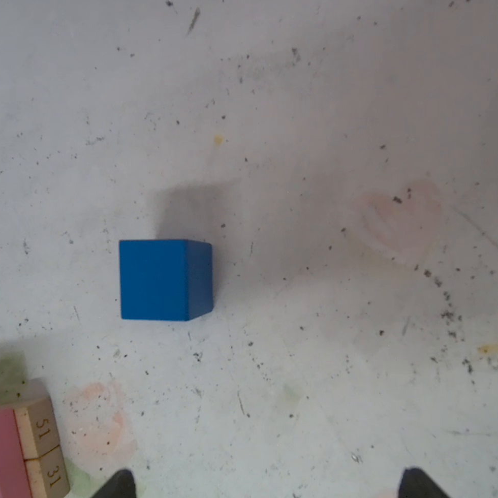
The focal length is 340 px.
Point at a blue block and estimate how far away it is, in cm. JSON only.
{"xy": [166, 280], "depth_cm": 13.4}
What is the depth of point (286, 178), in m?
0.15
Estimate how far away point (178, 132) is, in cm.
15.8
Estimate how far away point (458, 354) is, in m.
0.14
